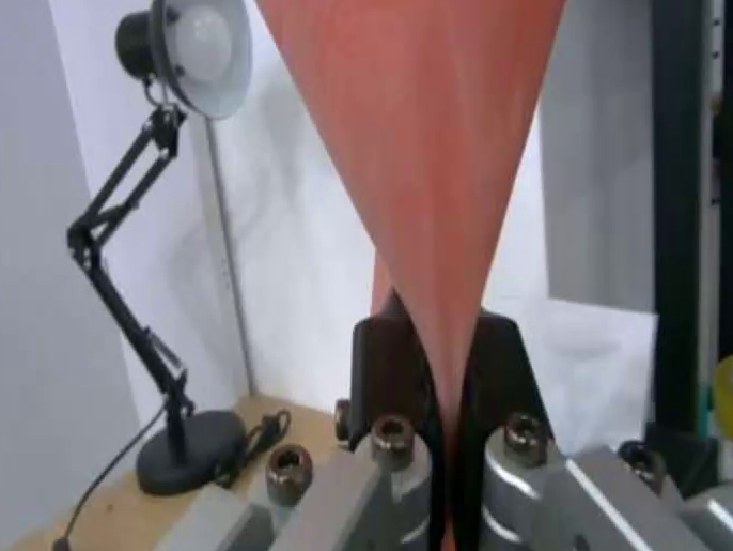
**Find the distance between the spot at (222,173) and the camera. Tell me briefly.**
0.831 m, roughly.

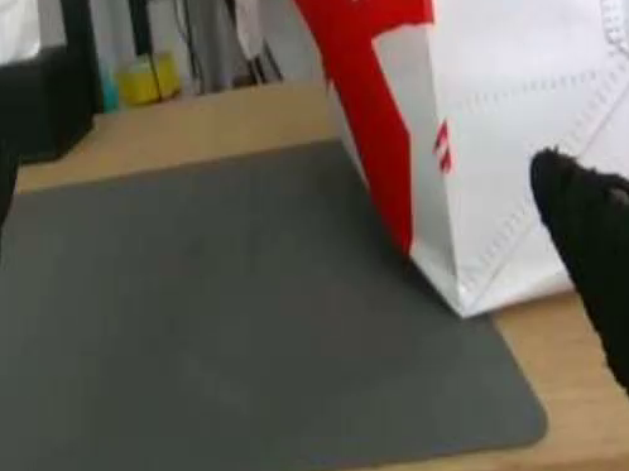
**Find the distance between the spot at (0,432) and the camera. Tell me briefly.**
0.347 m, roughly.

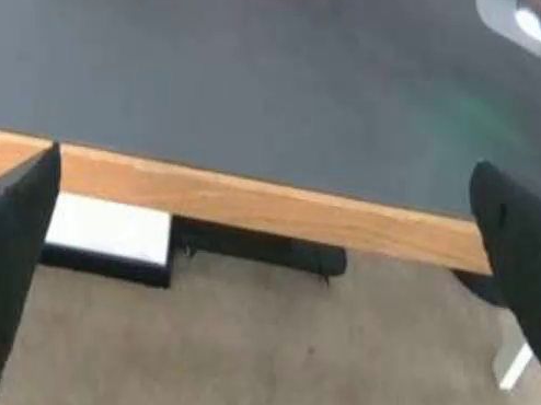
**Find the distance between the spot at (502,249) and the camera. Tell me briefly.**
0.122 m, roughly.

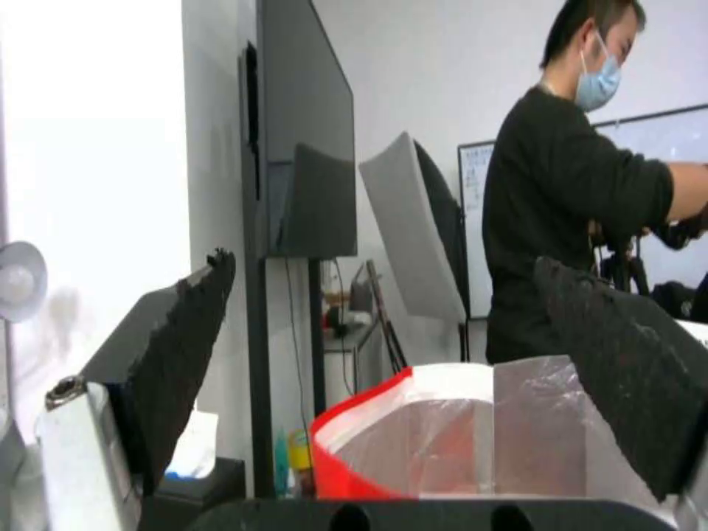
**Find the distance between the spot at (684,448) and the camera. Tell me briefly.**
0.075 m, roughly.

